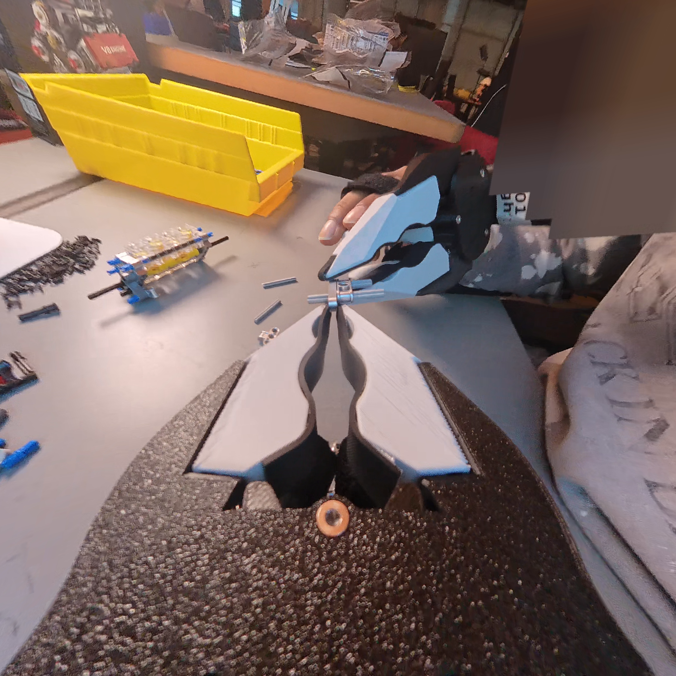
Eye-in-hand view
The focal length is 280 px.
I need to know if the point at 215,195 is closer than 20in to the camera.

yes

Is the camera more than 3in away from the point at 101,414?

yes

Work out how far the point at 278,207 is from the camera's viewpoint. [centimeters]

45.5cm

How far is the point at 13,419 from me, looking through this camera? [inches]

6.8in

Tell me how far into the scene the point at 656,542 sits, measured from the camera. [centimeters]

15.0cm

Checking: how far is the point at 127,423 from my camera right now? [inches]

7.2in

